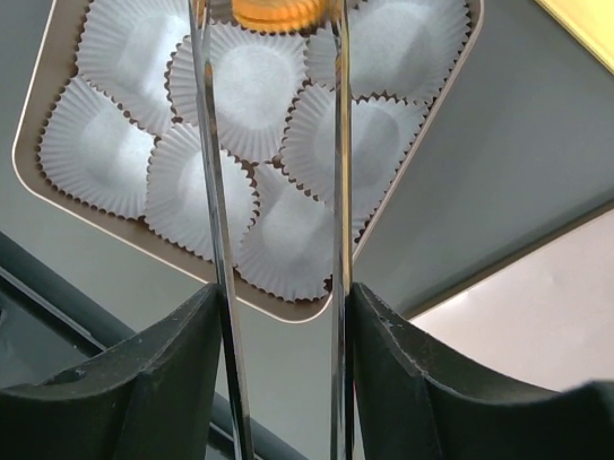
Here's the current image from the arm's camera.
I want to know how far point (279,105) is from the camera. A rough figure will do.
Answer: About 24 centimetres
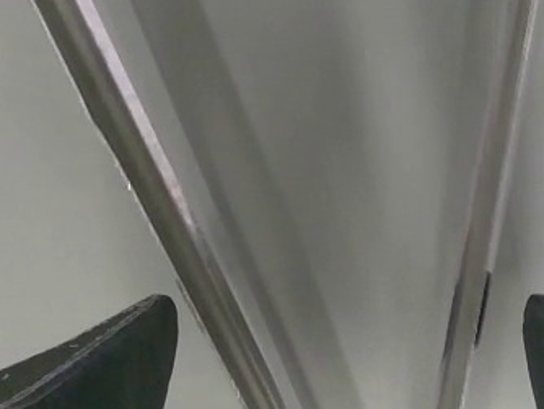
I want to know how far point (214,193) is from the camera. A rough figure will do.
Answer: About 15 centimetres
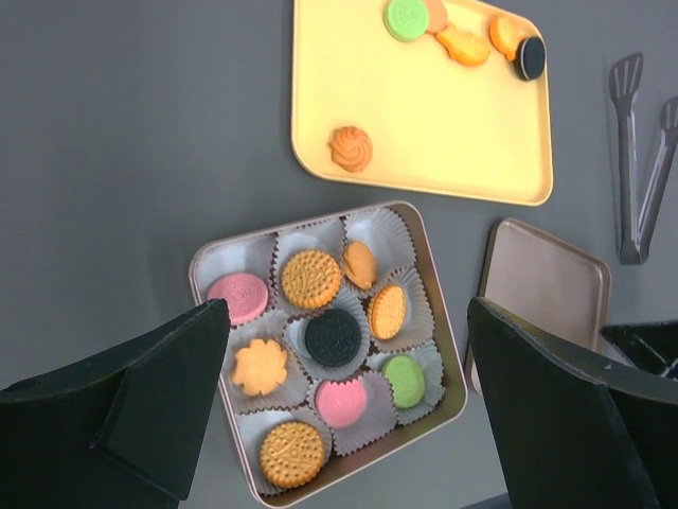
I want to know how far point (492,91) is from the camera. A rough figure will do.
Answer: About 46 centimetres
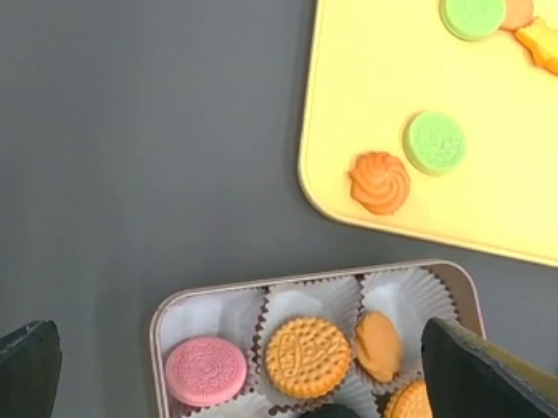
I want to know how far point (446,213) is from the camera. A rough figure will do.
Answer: About 43 centimetres
